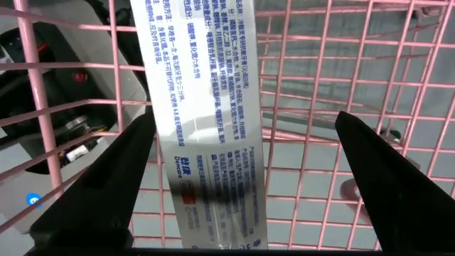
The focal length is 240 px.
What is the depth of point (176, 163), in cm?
9.2
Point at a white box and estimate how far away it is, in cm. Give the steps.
Position in the image: (206, 107)
Edge pixels: (156, 127), (261, 120)
Size in pixels = sqrt((261 - 156)^2 + (127 - 120)^2) = 105 px
Physical size: about 4.0 cm
Distance = focal length * physical size / size in pixels = 240 * 4.0 / 105 = 9.1 cm
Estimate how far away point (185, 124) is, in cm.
8.7
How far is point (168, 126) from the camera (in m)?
0.088
